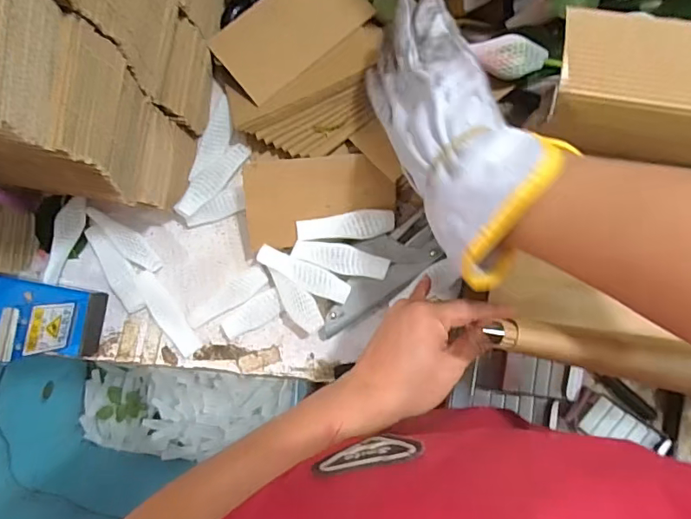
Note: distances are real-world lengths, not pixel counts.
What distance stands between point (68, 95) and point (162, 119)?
0.12 meters

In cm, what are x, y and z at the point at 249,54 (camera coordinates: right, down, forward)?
(-8.8, -18.7, 45.7)

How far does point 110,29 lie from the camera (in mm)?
315

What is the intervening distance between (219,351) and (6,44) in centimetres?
31.1

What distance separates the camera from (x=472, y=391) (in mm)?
450

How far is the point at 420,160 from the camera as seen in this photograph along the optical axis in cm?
32.5

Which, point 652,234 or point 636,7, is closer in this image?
point 652,234

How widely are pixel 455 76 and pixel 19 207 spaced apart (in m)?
0.41

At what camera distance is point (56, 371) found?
1197 mm

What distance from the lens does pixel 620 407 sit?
453 mm

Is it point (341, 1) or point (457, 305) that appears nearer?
point (457, 305)

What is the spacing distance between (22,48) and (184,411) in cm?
113.6

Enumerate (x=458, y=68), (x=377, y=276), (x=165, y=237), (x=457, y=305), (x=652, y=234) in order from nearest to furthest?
(x=652, y=234)
(x=458, y=68)
(x=457, y=305)
(x=377, y=276)
(x=165, y=237)

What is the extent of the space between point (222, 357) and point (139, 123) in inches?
8.95

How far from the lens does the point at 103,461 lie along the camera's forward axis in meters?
1.35

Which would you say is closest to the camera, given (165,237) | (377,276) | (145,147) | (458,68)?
(458,68)

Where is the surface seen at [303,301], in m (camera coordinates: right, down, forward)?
(-0.037, 0.038, 0.449)

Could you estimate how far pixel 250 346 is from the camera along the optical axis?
0.48 metres

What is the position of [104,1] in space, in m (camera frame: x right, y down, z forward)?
(-0.148, -0.158, 0.305)

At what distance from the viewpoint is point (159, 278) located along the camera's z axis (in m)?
0.48

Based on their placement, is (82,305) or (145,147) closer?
(145,147)

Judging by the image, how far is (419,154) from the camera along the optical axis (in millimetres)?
326

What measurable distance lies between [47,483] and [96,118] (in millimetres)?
1212
